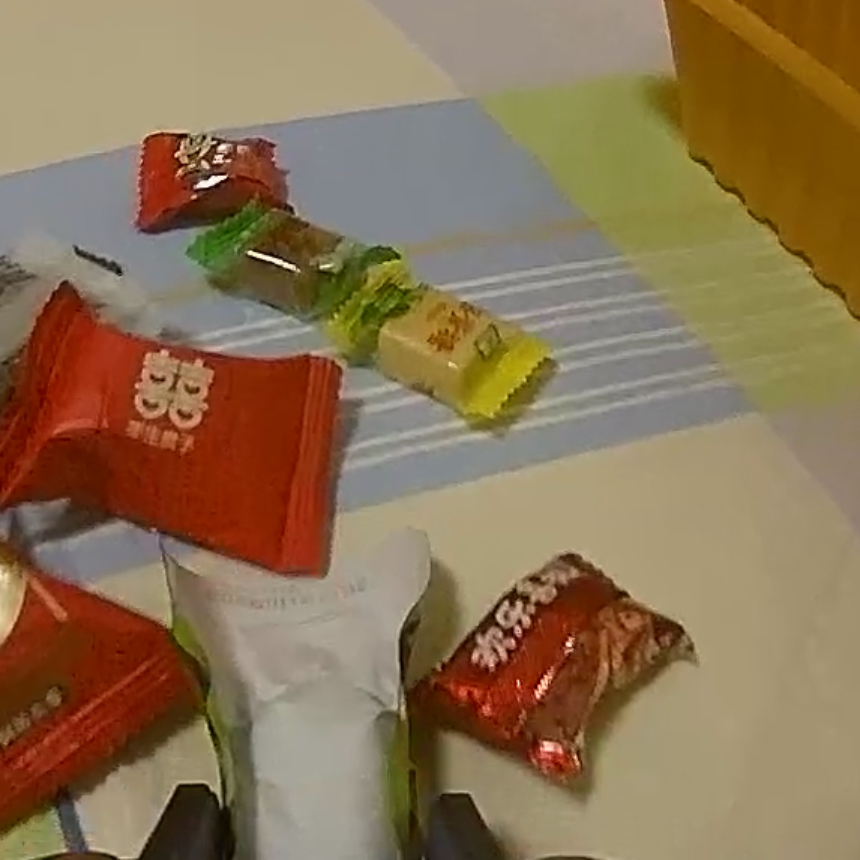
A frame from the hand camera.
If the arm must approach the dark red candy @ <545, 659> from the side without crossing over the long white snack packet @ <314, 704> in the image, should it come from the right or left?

Right

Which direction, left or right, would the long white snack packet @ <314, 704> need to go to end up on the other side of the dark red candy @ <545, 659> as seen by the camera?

Right

